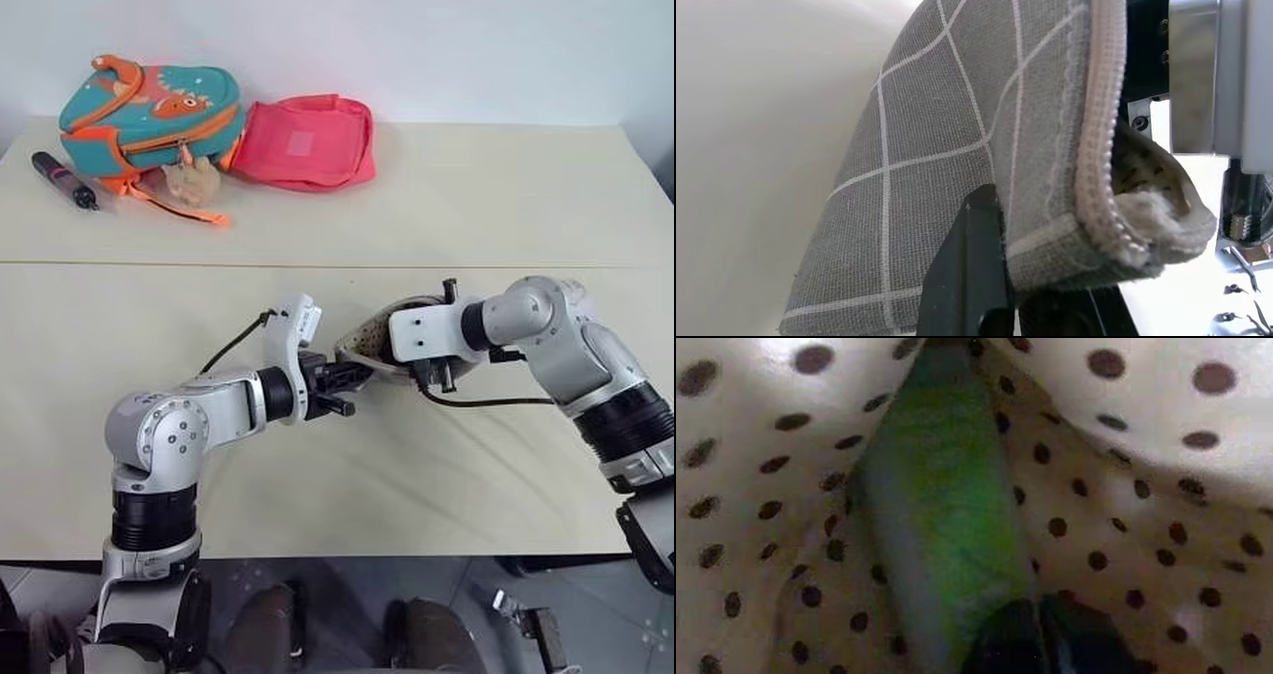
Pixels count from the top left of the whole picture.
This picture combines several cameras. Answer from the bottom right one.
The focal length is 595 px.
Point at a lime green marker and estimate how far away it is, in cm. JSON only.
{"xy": [943, 521], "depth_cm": 9.4}
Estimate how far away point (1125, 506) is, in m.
0.102
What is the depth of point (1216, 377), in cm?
6.8
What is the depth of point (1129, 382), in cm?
7.3
